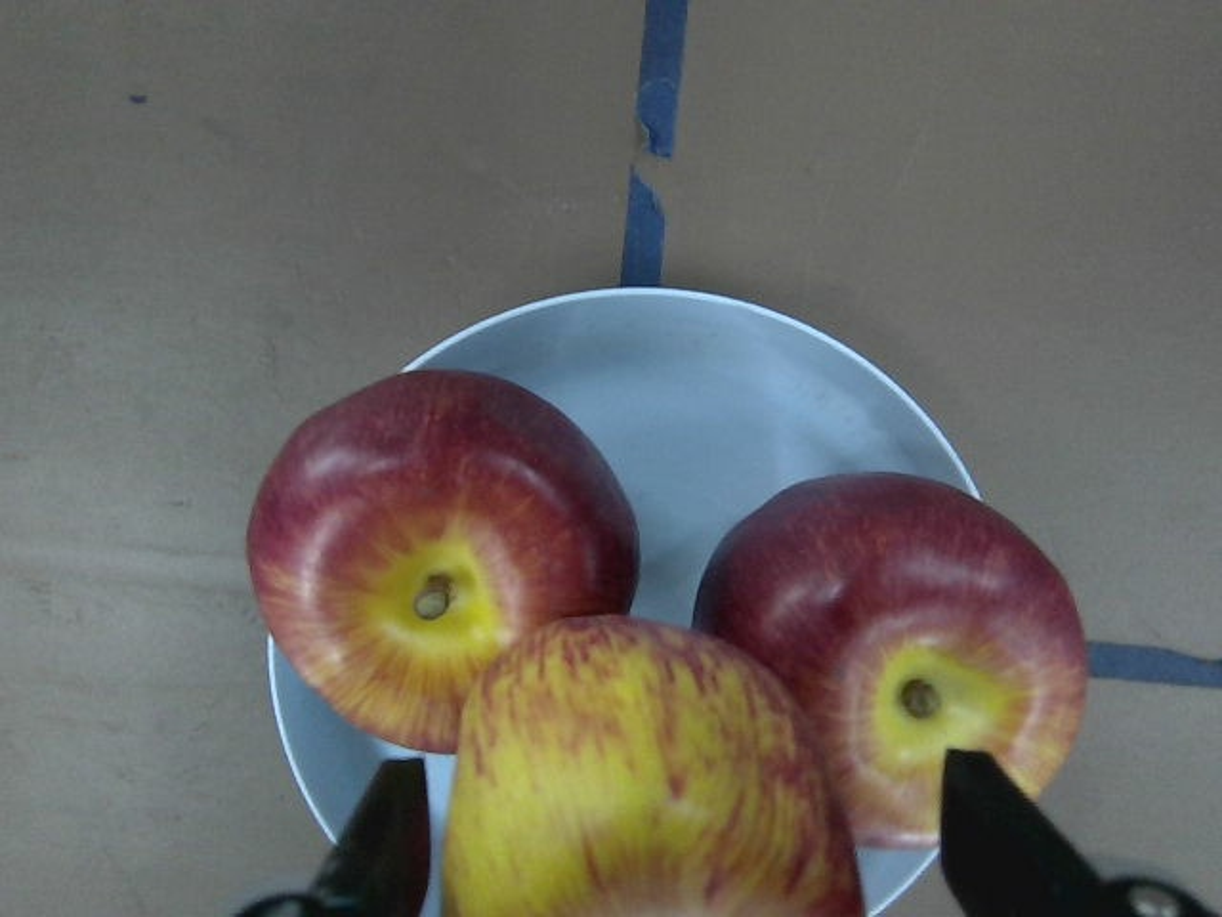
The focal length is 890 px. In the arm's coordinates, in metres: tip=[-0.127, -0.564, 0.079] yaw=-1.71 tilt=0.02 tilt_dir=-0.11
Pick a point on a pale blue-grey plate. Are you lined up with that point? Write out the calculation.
Pale blue-grey plate: at (728, 384)
Spot straight below the gripper: (660, 646)
Error right in the image ≈ 0.016 m
Error up in the image ≈ 0.070 m
Image right, in the arm's axes = (cos(yaw), sin(yaw)) = (cos(-1.71), sin(-1.71)) = (-0.139, -0.990)
Image up, in the arm's axes = (-sin(yaw), cos(yaw)) = (0.990, -0.139)
Move = error right × image right + error up × image up = 0.016 × (-0.139, -0.990) + 0.070 × (0.990, -0.139) = (0.067, -0.026) m
Target = tip + move = (-0.127, -0.564) + (0.067, -0.026) = (-0.060, -0.590) m
Length of the move = √(0.067² + (-0.026)²) = 0.072 m
Lined up (within 0.02 m)? 0.072 ≥ 0.02, so no
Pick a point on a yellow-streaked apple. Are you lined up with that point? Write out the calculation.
Yellow-streaked apple: at (650, 782)
Spot straight below the gripper: (660, 646)
Error right in the image ≈ -0.007 m
Error up in the image ≈ 0.020 m (as if seen from straight overhead; perspective puts the point's pixel below the landing spot)
Image right, in the arm's axes = (cos(yaw), sin(yaw)) = (cos(-1.71), sin(-1.71)) = (-0.139, -0.990)
Image up, in the arm's axes = (-sin(yaw), cos(yaw)) = (0.990, -0.139)
Move = error right × image right + error up × image up = -0.007 × (-0.139, -0.990) + 0.020 × (0.990, -0.139) = (0.021, 0.004) m
Target = tip + move = (-0.127, -0.564) + (0.021, 0.004) = (-0.106, -0.560) m
Length of the move = √(0.021² + 0.004²) = 0.021 m
Lined up (within 0.02 m)? 0.021 ≥ 0.02, so no
